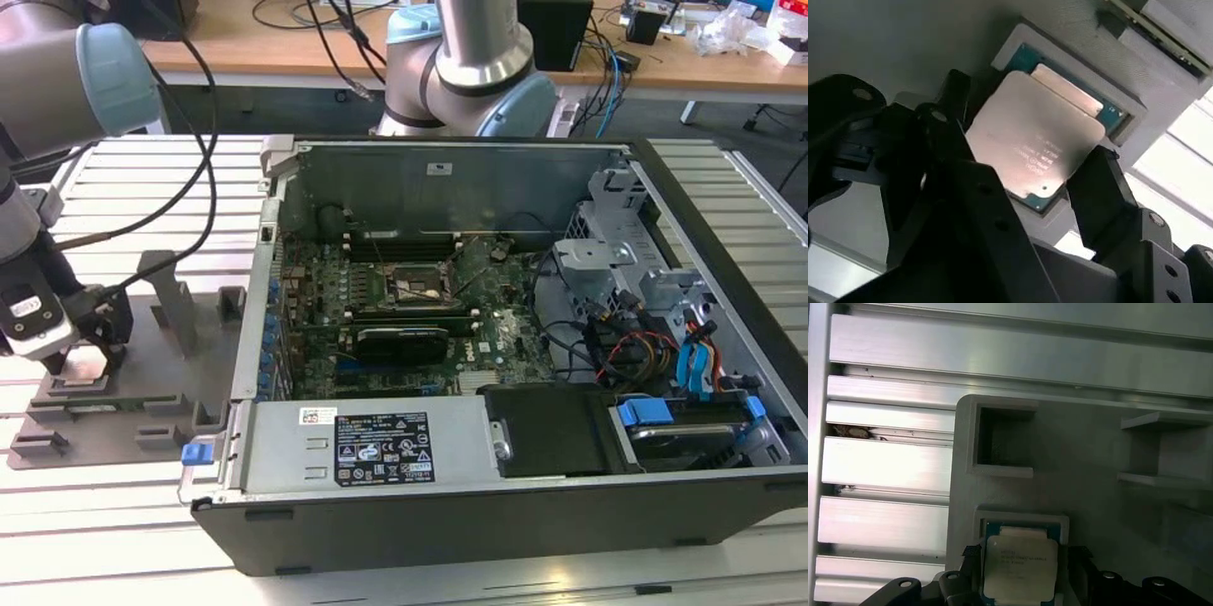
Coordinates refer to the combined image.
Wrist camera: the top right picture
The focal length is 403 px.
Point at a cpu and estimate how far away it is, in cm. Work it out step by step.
Pixel: (1033, 142)
Opposite edges: (984, 102), (1072, 172)
Apparent size = √((1072 − 984)² + (172 − 102)²) = 112 px
True size ≈ 4.3 cm
Distance = focal length × true size / apparent size = 403 × 4.3 / 112 = 15.5 cm
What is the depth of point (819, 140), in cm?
8.3
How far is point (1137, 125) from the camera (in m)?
0.146
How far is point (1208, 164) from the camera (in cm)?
17.7
